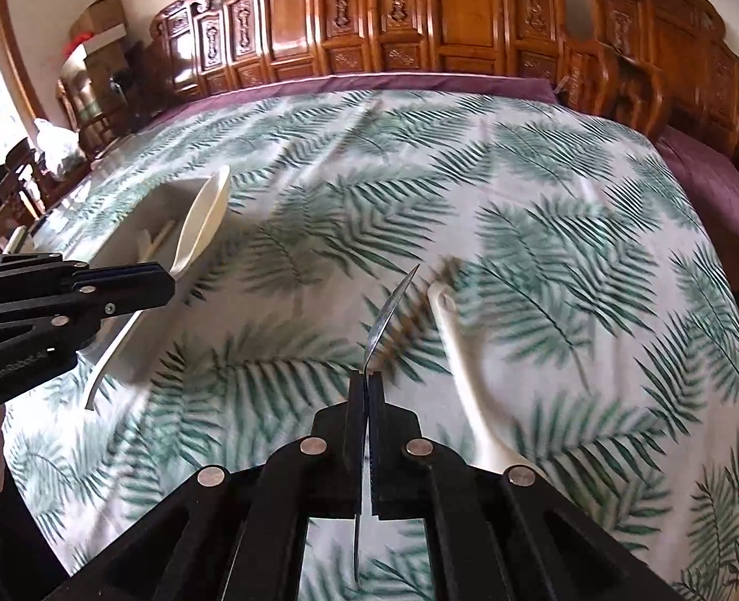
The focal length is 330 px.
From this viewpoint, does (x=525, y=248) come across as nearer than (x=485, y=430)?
No

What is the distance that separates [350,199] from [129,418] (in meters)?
0.283

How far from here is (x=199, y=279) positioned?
0.273 m

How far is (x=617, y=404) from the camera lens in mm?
157

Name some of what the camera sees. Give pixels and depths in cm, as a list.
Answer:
- metal spoon (389, 310): 21.9 cm
- tablecloth (553, 199): 27.8 cm

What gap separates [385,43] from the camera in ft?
3.006

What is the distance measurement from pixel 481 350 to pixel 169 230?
351mm

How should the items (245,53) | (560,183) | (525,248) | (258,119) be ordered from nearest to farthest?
1. (525,248)
2. (560,183)
3. (258,119)
4. (245,53)

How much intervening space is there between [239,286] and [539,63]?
1.160 m

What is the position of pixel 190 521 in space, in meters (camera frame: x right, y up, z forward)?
(-0.037, -0.046, 0.048)

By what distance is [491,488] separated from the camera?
0.065 meters

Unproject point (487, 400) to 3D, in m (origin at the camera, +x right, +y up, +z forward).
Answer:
(0.069, -0.059, 0.178)

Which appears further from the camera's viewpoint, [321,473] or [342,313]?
[342,313]

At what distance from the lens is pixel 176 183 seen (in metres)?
0.302

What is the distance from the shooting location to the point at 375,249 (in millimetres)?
263

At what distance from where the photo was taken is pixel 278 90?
1.010 metres

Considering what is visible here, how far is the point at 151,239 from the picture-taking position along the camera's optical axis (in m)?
0.312

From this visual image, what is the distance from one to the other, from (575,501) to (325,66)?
1417 mm
